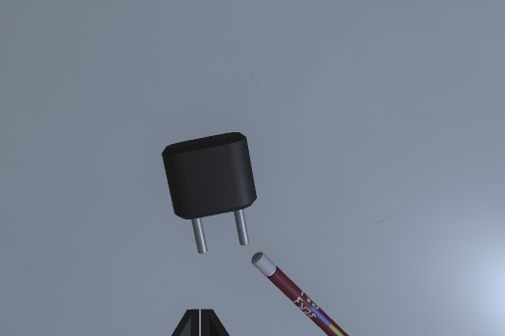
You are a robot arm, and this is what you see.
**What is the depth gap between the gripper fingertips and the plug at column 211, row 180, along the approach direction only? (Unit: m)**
0.041 meters

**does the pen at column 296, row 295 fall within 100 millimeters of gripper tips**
yep

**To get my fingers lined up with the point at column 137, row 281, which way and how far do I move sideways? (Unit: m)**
left: 0.029 meters

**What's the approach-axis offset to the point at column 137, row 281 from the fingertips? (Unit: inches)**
2.3 inches

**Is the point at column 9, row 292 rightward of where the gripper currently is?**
nope

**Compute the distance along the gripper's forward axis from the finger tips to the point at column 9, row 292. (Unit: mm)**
56 millimeters

